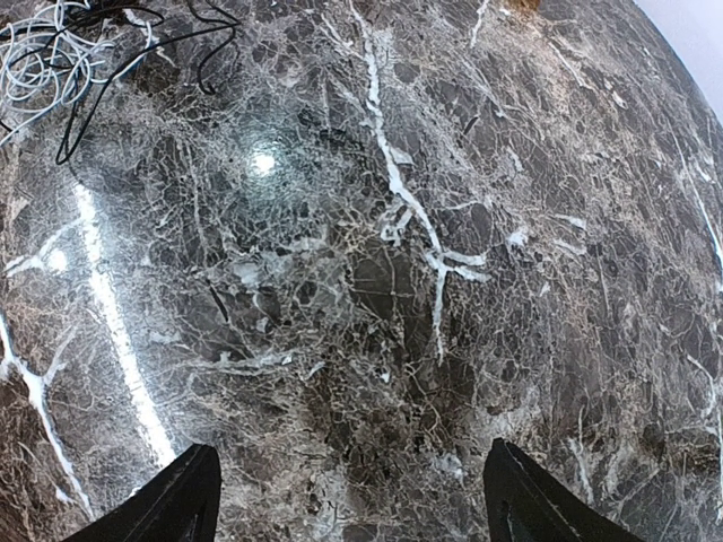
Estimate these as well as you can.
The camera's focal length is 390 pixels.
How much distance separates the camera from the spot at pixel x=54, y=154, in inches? I'd estimate 7in.
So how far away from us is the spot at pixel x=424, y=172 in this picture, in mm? Approximately 192mm.
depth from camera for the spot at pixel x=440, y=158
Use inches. I'd say 8in.
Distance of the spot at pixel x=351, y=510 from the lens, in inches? Approximately 6in.
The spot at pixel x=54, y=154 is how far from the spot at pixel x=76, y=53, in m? I get 0.08m.
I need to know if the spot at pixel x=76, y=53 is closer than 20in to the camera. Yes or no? yes
